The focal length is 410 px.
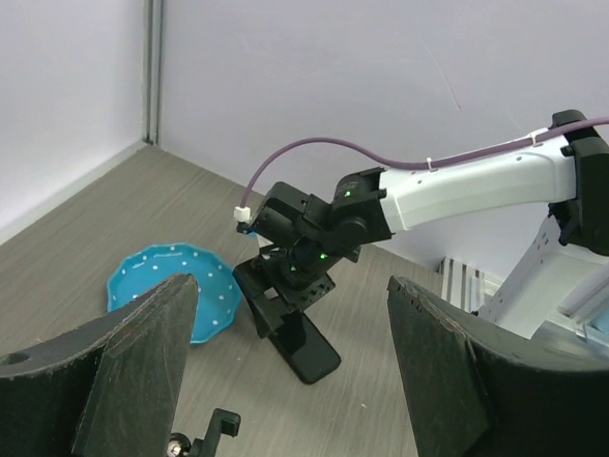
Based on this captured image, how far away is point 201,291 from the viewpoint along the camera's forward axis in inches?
25.46

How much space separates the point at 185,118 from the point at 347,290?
1.697ft

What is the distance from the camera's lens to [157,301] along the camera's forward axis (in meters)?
0.112

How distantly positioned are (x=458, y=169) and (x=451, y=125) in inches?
14.37

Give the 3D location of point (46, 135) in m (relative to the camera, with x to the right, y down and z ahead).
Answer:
(-0.432, -0.156, 0.670)

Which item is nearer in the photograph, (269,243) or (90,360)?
(90,360)

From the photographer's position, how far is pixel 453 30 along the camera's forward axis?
647 millimetres

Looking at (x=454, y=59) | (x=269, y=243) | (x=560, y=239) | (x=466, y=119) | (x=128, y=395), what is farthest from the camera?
(x=466, y=119)

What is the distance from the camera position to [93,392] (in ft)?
0.239

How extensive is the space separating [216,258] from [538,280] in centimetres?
47.1

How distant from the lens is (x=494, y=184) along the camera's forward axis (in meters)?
0.393

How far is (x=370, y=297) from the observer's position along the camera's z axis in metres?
0.748

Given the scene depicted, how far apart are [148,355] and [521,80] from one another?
72.9 centimetres

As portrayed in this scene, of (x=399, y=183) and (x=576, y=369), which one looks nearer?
(x=576, y=369)

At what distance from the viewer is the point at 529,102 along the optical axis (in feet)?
2.188

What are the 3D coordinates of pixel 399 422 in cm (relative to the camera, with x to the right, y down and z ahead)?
(13.7, 28.0, 58.3)

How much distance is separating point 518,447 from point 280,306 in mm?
505

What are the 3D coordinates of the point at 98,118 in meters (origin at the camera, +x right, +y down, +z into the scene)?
(-0.396, -0.211, 0.774)

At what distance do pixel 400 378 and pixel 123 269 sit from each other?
465 mm

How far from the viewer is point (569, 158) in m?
0.362

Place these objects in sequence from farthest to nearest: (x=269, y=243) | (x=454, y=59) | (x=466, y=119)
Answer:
1. (x=466, y=119)
2. (x=454, y=59)
3. (x=269, y=243)

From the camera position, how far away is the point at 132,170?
0.831m

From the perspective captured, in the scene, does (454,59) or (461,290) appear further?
(461,290)
